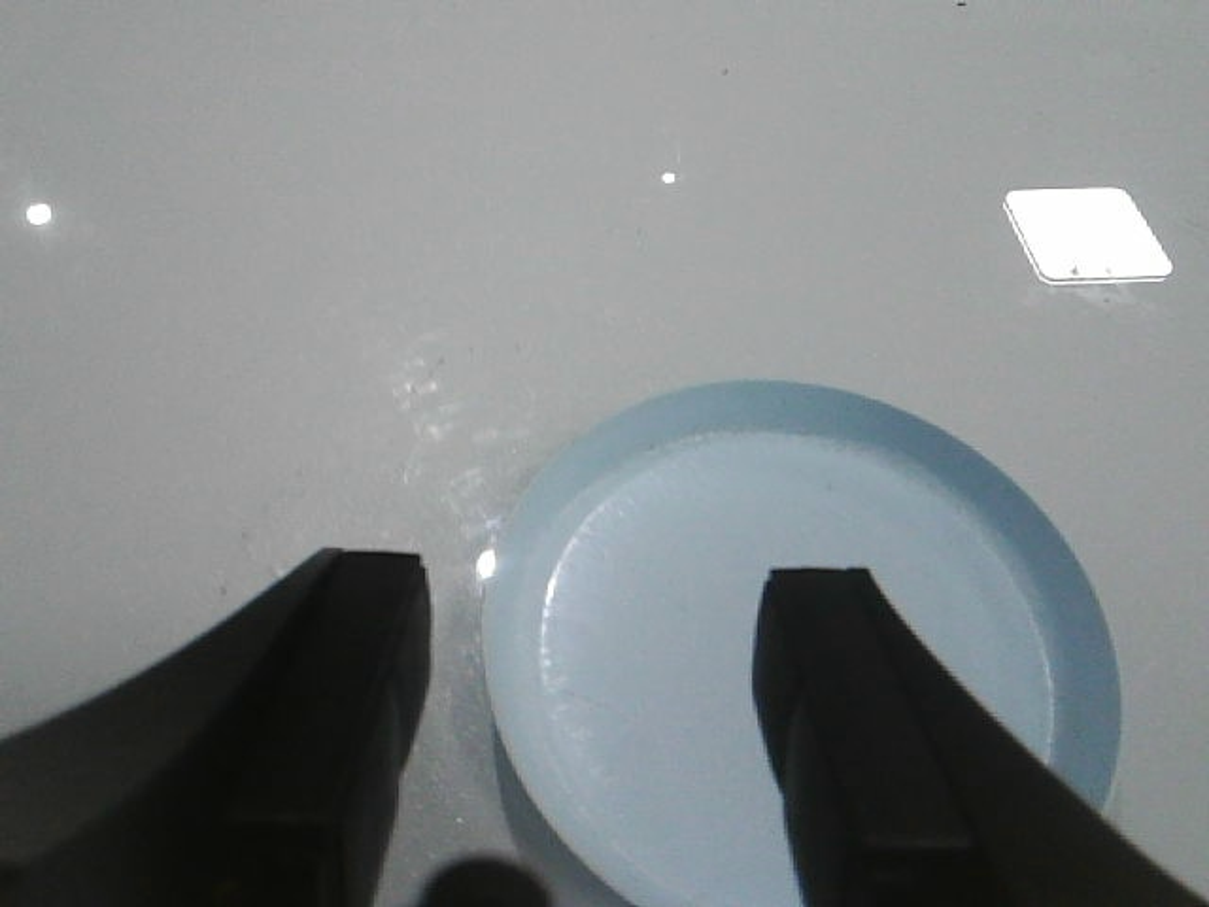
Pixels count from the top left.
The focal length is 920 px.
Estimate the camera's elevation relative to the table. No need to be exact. 27cm
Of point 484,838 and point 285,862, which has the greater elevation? point 285,862
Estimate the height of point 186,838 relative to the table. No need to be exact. 19cm
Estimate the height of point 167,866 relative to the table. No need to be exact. 19cm
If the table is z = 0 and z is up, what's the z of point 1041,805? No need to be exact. 19cm
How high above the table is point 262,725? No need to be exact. 19cm
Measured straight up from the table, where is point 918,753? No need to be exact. 19cm
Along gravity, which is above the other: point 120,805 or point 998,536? point 120,805
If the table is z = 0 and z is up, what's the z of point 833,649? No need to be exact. 18cm
